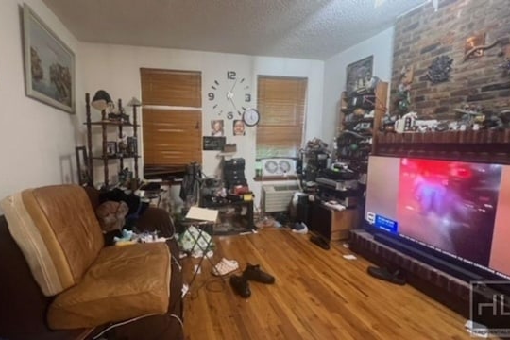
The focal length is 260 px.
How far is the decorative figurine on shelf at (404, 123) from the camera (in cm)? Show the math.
Edge pixels: (394, 122), (415, 122)
Real size ≈ 21.3 cm
Size in pixels = 415 - 394 = 21 px
Distance from the camera = focal length × real size / size in pixels = 260 × 21.3 / 21 = 263.7 cm
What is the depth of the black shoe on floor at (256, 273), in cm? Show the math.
Edge pixels: (242, 272), (275, 279)
Real size ≈ 31.4 cm
Size in pixels = √((275 - 242)² + (279 - 272)²) = 34 px
Distance from the camera = focal length × real size / size in pixels = 260 × 31.4 / 34 = 240.1 cm
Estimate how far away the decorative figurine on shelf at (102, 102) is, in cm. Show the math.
Edge pixels: (94, 93), (111, 112)
Real size ≈ 29.2 cm
Size in pixels = √((111 - 94)² + (112 - 93)²) = 25 px
Distance from the camera = focal length × real size / size in pixels = 260 × 29.2 / 25 = 303.7 cm
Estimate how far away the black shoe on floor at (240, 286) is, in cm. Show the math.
Edge pixels: (241, 275), (241, 297)
Real size ≈ 19.1 cm
Size in pixels = 297 - 275 = 22 px
Distance from the camera = focal length × real size / size in pixels = 260 × 19.1 / 22 = 225.7 cm
